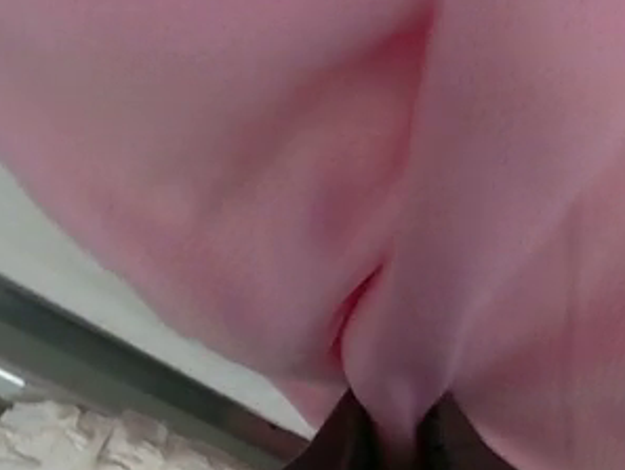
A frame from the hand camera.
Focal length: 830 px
Depth reading at the spot at <384, 371>? In metres, please. Answer: 0.127
What depth would a depth sensor at the camera report for the spot at <230, 57>? In metres, please. Answer: 0.111
How far does the camera sit from the spot at <512, 1>? In metres, please. Answer: 0.097
Is the spot at <165, 169> or the spot at <249, 380> the nearer one? Answer: spot at <165, 169>
